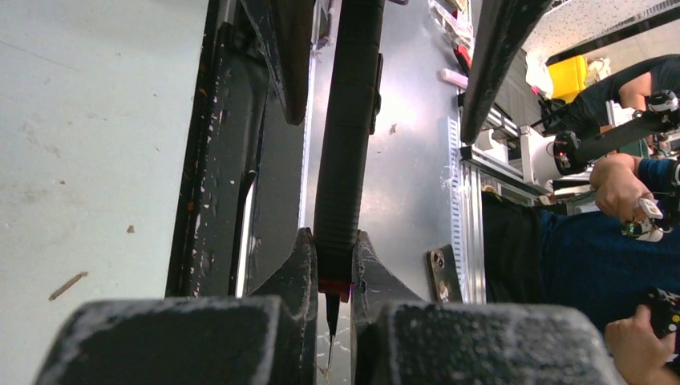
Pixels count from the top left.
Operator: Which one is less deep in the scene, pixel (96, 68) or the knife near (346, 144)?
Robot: The knife near (346, 144) is closer to the camera.
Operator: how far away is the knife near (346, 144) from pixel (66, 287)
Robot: Roughly 27.7 cm in a straight line.
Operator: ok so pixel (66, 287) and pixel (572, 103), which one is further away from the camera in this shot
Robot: Looks like pixel (572, 103).
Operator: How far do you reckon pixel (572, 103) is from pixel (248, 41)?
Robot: Close to 244.4 cm.
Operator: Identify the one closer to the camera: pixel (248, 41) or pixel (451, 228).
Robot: Pixel (248, 41) sits closer.
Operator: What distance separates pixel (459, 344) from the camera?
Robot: 3.2 cm.
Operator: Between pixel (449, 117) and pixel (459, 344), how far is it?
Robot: The distance is about 73.1 cm.
